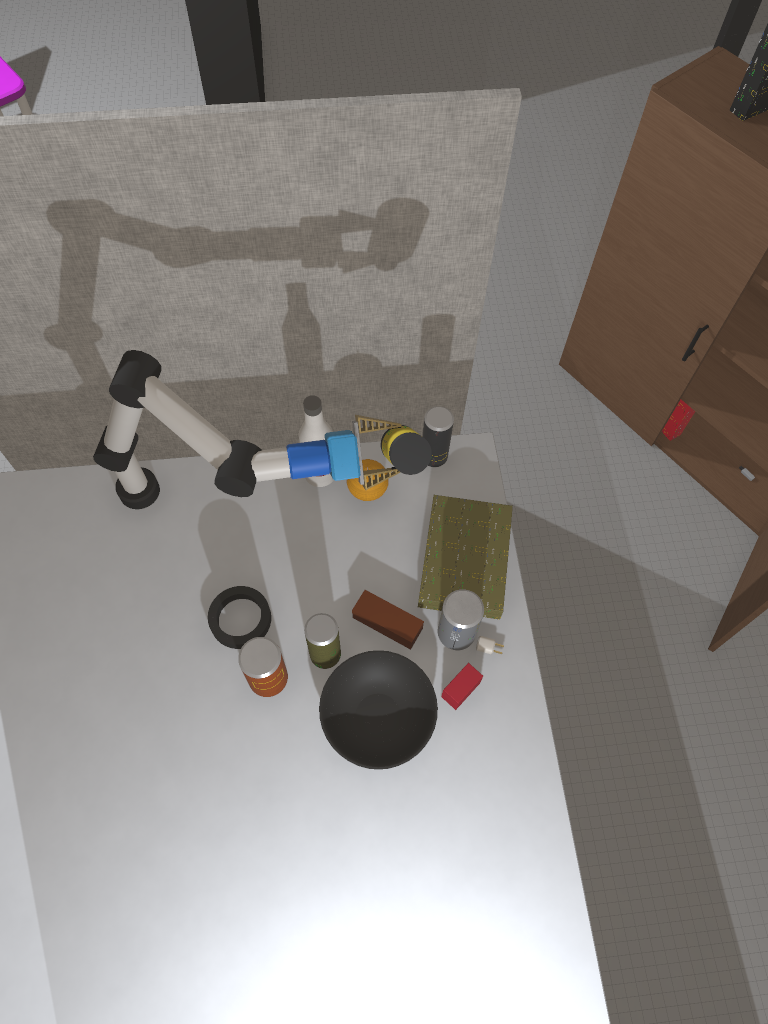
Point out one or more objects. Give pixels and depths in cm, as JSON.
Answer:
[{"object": "block", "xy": [387, 619], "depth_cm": 134.7}, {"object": "can", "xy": [263, 666], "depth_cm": 122.2}]

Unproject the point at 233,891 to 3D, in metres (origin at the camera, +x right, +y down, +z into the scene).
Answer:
(-0.224, 0.565, 1.190)

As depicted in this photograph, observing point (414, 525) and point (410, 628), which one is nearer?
point (410, 628)

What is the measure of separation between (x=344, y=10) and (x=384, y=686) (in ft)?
9.84

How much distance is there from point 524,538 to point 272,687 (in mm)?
1061

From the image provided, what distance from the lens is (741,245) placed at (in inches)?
65.60

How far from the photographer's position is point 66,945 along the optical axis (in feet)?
3.79

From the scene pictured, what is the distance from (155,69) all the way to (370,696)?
2.76m

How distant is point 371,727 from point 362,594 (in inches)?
8.68

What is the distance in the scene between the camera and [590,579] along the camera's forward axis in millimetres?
2104

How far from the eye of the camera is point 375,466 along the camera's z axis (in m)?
1.45

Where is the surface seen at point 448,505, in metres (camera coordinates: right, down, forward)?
(0.117, -0.012, 1.447)

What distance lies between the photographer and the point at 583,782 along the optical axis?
1.87m

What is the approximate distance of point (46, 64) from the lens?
9.988 ft

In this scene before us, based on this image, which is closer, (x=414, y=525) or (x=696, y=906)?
(x=414, y=525)

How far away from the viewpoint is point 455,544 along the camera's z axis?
141.1 cm

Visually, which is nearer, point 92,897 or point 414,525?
point 92,897

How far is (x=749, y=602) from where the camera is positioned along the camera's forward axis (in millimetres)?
1861
